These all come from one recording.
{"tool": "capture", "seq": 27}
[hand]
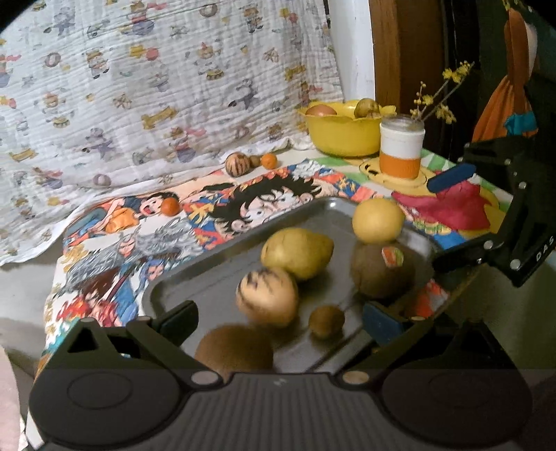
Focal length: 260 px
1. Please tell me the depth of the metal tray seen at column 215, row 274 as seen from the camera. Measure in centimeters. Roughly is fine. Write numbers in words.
twenty-nine centimetres
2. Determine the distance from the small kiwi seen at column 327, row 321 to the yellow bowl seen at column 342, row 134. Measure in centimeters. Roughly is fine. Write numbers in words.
thirty-eight centimetres
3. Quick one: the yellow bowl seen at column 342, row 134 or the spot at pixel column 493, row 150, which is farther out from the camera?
the yellow bowl seen at column 342, row 134
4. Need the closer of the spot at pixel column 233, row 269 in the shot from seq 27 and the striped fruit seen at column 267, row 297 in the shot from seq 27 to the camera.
the striped fruit seen at column 267, row 297 in the shot from seq 27
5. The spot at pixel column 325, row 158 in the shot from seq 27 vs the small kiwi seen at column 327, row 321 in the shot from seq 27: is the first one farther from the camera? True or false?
true
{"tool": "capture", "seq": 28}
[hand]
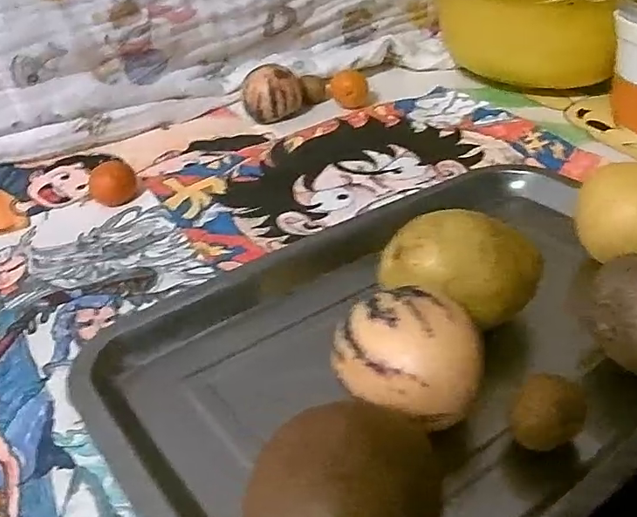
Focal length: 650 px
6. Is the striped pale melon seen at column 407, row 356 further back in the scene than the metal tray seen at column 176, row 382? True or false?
false
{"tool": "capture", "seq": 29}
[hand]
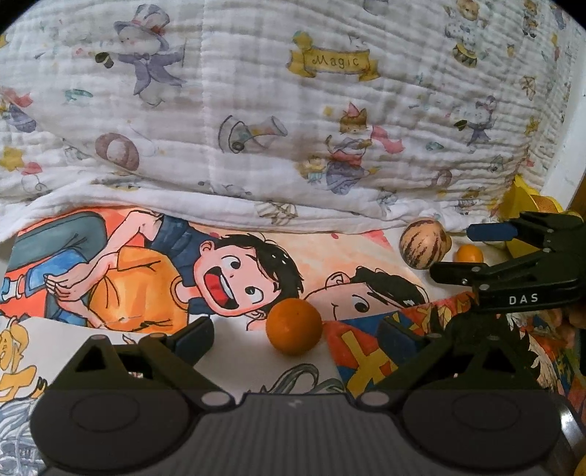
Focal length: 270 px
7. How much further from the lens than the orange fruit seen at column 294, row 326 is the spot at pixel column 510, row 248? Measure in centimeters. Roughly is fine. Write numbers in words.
fifteen centimetres
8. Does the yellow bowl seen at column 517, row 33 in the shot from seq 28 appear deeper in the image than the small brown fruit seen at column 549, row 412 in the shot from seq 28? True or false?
true
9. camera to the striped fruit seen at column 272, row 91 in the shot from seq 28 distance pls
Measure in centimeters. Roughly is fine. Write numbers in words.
fifty-one centimetres
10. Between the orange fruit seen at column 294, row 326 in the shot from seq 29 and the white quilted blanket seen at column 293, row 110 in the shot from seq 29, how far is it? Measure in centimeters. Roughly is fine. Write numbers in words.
fourteen centimetres
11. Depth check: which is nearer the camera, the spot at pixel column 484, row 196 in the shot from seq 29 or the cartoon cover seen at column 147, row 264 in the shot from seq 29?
the cartoon cover seen at column 147, row 264 in the shot from seq 29
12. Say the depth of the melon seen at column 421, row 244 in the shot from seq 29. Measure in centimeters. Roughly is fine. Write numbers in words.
twenty-three centimetres
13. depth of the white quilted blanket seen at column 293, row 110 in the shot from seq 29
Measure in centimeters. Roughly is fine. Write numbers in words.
seventeen centimetres
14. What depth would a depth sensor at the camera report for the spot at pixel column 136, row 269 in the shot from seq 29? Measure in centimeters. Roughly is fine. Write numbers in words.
sixteen centimetres
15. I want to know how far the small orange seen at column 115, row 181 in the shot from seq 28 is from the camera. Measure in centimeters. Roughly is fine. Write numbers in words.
forty-two centimetres
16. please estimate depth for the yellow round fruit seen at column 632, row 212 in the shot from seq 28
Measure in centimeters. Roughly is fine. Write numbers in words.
twenty-nine centimetres
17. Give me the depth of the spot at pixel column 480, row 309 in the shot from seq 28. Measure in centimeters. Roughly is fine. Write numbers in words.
twenty-six centimetres
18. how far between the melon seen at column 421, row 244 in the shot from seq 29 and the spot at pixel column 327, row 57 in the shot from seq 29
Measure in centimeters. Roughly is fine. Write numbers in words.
eighteen centimetres
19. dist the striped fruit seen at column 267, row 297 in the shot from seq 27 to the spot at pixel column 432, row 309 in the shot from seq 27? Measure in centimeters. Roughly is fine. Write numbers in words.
sixteen centimetres
